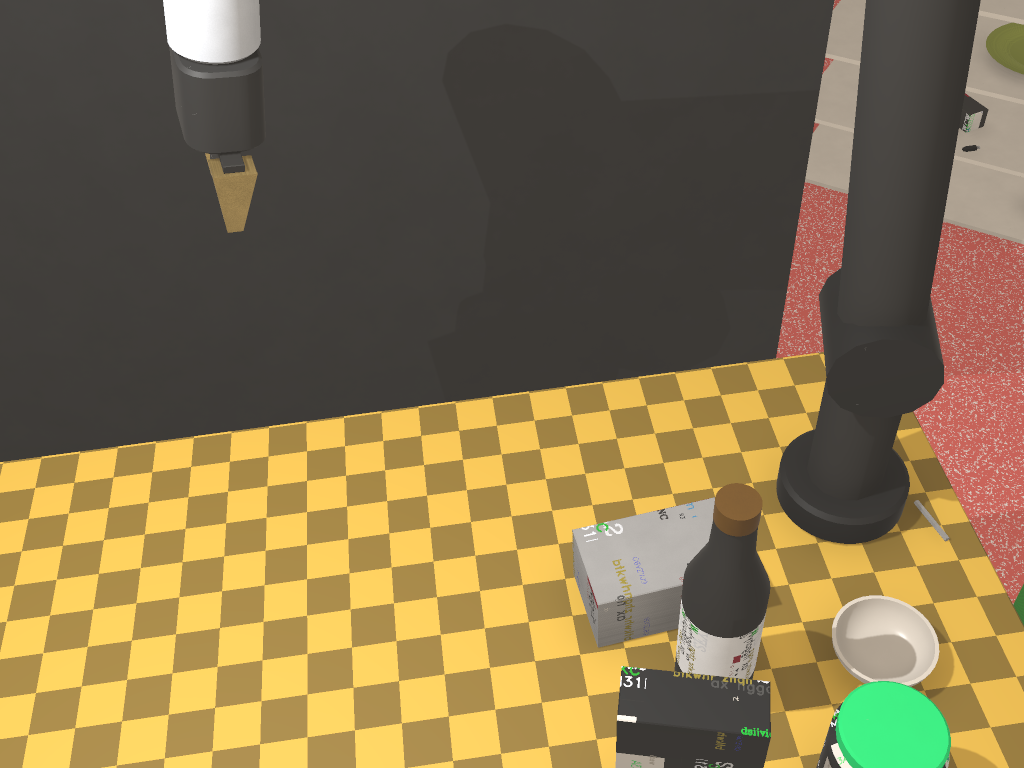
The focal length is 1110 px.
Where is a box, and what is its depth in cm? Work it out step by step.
Location: (638, 569)
Edges: (639, 514), (665, 630)
Apparent size = sqrt((665 - 639)^2 + (630 - 514)^2) = 119 px
Actual size ≈ 9.6 cm
Distance = focal length * actual size / apparent size = 1110 * 9.6 / 119 = 89.5 cm
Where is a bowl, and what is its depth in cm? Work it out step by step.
Location: (884, 641)
Edges: (832, 636), (938, 643)
Apparent size = sqrt((938 - 832)^2 + (643 - 636)^2) = 106 px
Actual size ≈ 7.9 cm
Distance = focal length * actual size / apparent size = 1110 * 7.9 / 106 = 82.7 cm
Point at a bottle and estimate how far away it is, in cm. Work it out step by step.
Location: (725, 592)
Edges: (684, 575), (769, 584)
Apparent size = sqrt((769 - 684)^2 + (584 - 575)^2) = 85 px
Actual size ≈ 5.7 cm
Distance = focal length * actual size / apparent size = 1110 * 5.7 / 85 = 74.4 cm
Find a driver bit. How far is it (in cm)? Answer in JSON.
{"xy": [931, 520], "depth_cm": 96.7}
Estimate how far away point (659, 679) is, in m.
0.711
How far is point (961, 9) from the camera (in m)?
0.631
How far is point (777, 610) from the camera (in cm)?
91.9
